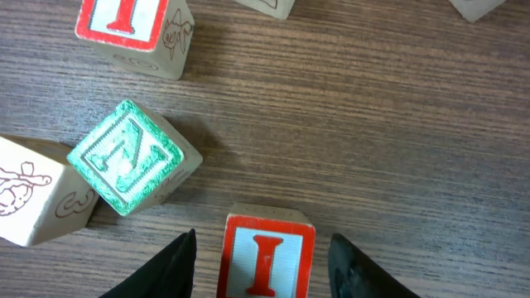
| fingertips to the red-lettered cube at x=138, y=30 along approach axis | 1.2 in |
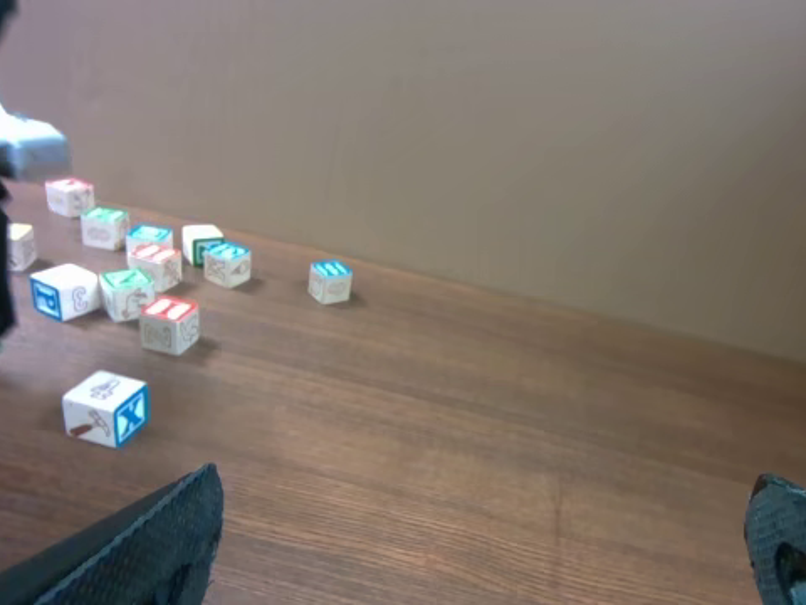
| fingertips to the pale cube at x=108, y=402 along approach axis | 7.1 in |
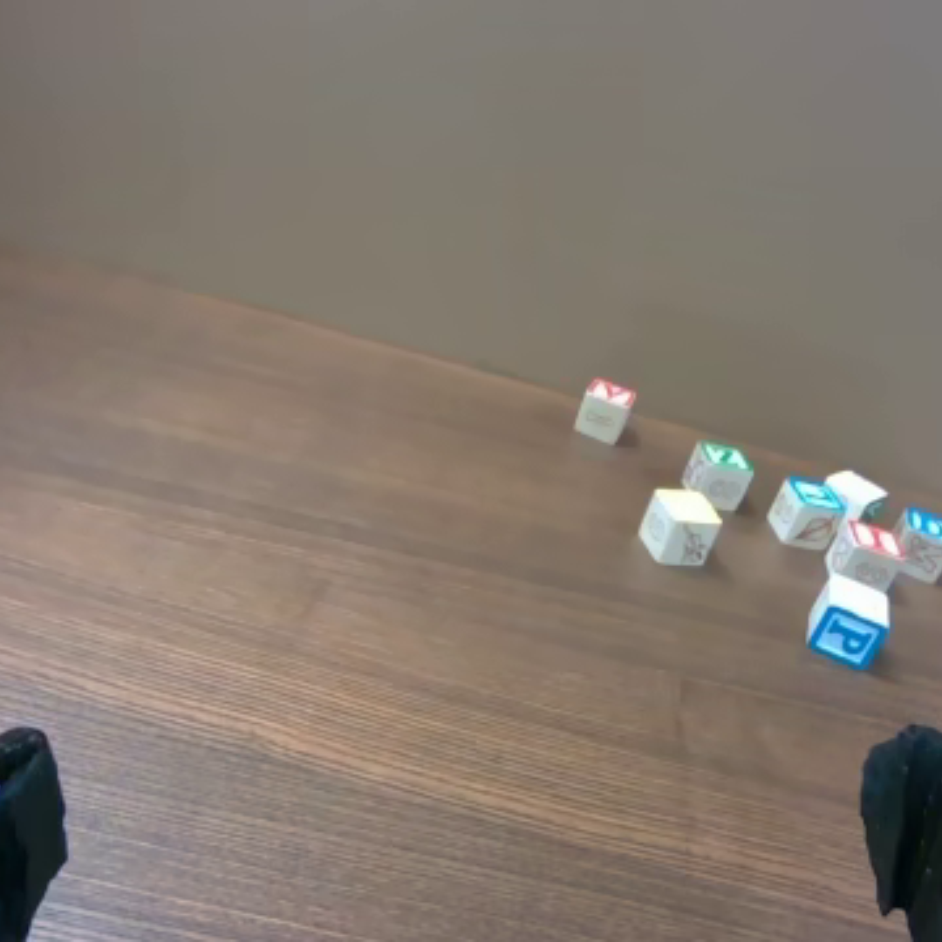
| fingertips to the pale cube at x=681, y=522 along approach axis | 12.8 in |
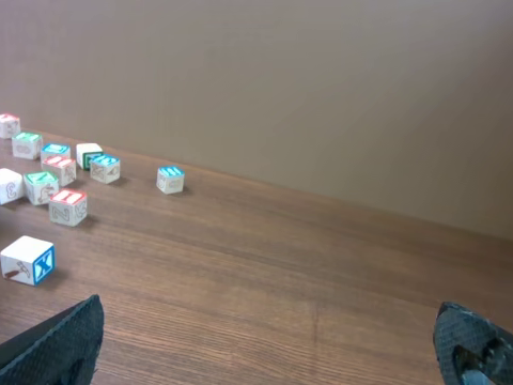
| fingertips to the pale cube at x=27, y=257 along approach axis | 7.0 in |
